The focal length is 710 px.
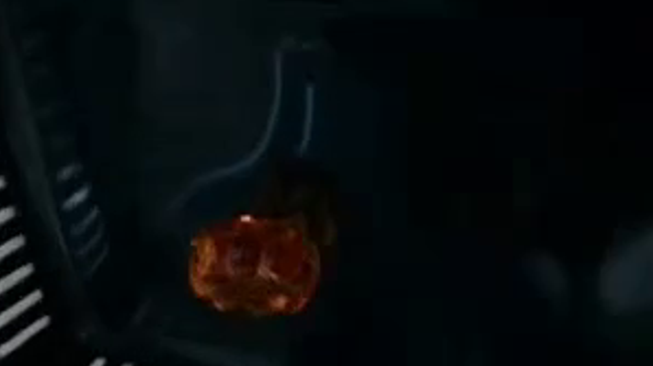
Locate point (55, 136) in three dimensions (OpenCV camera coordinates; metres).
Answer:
(-0.053, -0.009, 0.148)

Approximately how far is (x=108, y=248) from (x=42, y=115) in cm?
3.1

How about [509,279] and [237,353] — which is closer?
[509,279]

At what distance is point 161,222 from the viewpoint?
15.0 centimetres

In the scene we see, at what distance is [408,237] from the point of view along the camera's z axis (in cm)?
12.9

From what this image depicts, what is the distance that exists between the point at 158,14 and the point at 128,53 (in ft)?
0.04

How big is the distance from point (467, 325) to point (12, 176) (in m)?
0.10

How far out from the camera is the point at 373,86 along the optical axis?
0.389ft

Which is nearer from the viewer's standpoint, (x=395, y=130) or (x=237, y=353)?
(x=395, y=130)

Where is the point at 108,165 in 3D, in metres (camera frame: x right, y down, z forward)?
(-0.043, -0.003, 0.148)

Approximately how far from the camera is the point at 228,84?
0.13 meters

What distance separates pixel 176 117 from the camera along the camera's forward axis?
0.14 meters

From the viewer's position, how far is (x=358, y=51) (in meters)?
0.12

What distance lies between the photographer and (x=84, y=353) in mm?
167

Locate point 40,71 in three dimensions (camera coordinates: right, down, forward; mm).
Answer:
(-53, -20, 142)

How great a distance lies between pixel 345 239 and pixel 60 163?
61 mm

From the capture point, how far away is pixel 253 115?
13.1cm

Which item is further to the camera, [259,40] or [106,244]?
[106,244]

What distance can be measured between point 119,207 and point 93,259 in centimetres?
1.7

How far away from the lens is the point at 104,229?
6.13 inches
